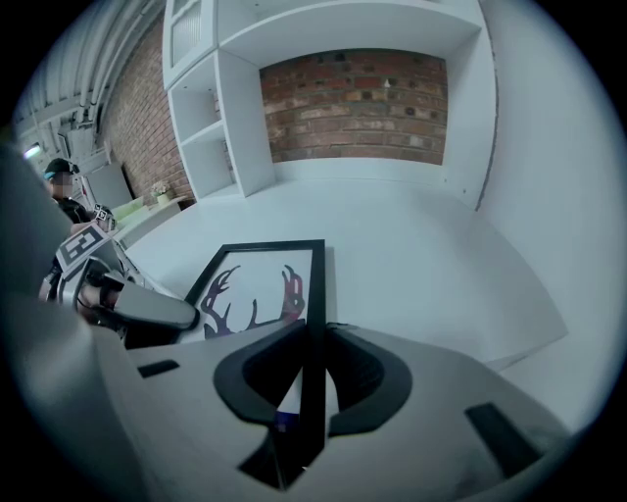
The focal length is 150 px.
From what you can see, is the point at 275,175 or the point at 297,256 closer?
the point at 297,256

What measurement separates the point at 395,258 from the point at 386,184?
1.221 ft

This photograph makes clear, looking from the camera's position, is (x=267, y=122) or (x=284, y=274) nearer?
(x=284, y=274)

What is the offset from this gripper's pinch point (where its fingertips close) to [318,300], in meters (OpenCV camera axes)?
(0.012, -0.004, 0.028)

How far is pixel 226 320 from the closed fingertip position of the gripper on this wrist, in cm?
8.3

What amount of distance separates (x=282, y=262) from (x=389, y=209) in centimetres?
25.6

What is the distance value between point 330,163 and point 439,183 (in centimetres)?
43.4

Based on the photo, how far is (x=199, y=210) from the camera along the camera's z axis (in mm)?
442

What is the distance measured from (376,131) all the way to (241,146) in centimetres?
51.6

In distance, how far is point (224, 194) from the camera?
0.500 meters

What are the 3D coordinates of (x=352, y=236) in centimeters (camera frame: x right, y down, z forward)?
(6.1, -1.8, 22.5)

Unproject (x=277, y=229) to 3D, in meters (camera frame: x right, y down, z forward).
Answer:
(-0.064, -0.034, 0.264)

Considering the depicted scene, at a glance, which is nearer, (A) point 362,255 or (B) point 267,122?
(A) point 362,255

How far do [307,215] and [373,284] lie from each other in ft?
0.644

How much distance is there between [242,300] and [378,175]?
589 mm

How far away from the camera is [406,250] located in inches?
7.51

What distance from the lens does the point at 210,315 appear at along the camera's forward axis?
0.130 m

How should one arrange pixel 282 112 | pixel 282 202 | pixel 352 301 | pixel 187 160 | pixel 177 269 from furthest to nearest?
pixel 282 112 → pixel 187 160 → pixel 282 202 → pixel 177 269 → pixel 352 301

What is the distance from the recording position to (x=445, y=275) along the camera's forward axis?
0.486ft

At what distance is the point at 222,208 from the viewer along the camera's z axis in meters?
0.409

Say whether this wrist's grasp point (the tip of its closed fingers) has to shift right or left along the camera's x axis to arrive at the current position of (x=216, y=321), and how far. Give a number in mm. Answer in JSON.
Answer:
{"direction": "left", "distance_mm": 92}

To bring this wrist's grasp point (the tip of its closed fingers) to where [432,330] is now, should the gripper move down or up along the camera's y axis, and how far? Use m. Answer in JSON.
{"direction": "down", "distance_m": 0.023}

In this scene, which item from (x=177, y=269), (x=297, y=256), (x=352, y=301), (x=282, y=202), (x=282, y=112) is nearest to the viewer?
(x=352, y=301)

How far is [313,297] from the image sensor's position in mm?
136

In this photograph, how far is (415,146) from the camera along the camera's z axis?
1.526 feet

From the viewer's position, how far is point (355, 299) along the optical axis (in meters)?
0.143

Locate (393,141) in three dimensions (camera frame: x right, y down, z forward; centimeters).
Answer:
(32.8, -43.6, 48.3)
